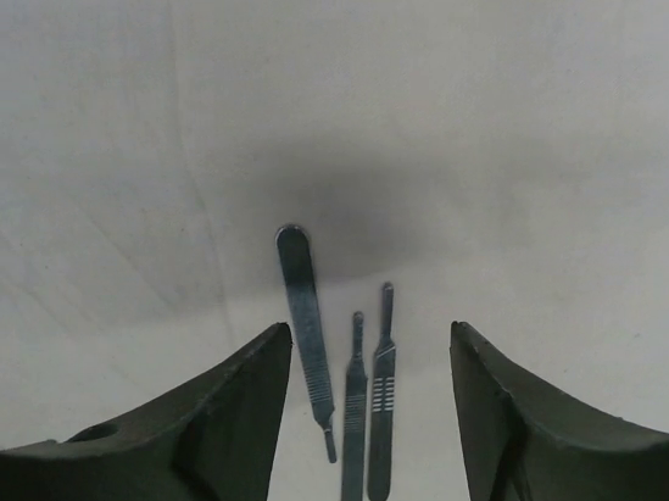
Where does the thin silver instrument at (290, 237) sit, left or right, with respect to the gripper?
Answer:
Left.
What forward distance along the gripper's axis separates the fingertips from the thin silver instrument at (290, 237) in centimeters?
Answer:
3.3 cm.
